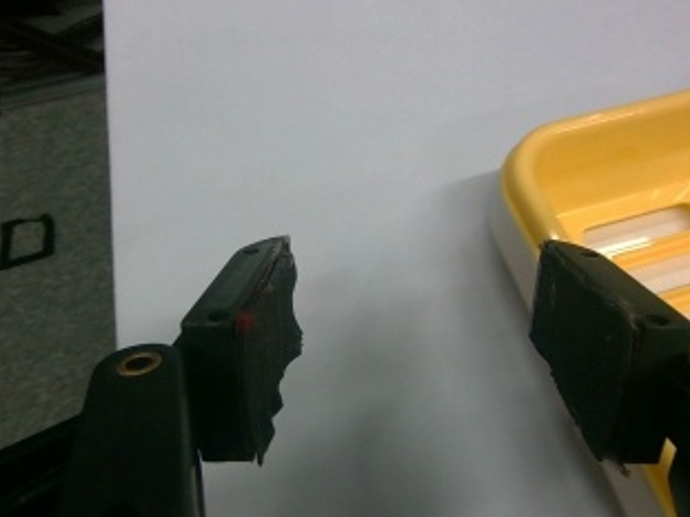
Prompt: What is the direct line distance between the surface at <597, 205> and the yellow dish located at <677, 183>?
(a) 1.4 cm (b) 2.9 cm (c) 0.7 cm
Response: b

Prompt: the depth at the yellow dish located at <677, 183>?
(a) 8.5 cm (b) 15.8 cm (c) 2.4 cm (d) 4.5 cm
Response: b

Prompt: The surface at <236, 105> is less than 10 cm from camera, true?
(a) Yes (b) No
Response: b

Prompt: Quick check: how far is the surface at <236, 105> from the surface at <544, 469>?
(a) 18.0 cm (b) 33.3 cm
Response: a

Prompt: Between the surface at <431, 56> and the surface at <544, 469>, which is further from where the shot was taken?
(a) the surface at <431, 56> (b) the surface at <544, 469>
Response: a

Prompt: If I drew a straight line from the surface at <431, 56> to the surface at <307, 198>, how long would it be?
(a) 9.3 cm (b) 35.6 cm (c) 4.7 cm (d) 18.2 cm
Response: a

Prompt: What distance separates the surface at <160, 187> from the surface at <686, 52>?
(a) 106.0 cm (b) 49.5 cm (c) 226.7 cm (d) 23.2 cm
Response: d

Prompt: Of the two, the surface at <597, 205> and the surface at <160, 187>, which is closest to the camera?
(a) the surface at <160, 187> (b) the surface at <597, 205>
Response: b

